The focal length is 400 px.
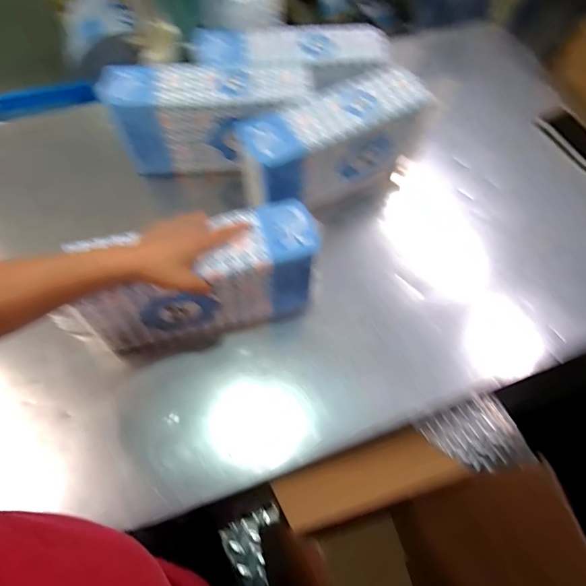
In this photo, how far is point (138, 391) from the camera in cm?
59.7

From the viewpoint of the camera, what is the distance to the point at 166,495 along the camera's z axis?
533mm

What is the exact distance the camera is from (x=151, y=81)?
64.2 cm

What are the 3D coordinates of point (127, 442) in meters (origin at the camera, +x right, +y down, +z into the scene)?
(-0.232, 0.209, 0.563)

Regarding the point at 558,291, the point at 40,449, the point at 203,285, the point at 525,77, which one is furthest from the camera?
the point at 525,77

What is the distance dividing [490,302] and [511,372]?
14.4 cm

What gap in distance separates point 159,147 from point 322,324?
424mm

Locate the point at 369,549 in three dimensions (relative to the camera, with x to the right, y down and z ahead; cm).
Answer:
(14.2, 47.7, 74.6)

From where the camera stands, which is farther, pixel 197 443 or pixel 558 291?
pixel 558 291

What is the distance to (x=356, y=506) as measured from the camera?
50.6 cm

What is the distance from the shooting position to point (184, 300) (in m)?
0.523

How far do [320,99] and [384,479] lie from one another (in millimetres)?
568

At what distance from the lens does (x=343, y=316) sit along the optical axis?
2.186ft

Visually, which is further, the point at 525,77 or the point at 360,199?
the point at 525,77

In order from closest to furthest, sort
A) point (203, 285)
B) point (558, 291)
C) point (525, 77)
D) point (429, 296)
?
point (203, 285)
point (429, 296)
point (558, 291)
point (525, 77)

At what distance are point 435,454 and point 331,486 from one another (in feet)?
0.483

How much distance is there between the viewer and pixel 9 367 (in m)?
0.579

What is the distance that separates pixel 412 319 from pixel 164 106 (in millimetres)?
526

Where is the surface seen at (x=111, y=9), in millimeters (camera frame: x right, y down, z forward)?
(-660, -1029, 1460)

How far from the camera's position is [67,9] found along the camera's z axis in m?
1.853

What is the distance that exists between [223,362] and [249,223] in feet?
0.773

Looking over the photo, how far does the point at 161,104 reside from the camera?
0.633 m

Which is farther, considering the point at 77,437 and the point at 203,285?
the point at 77,437
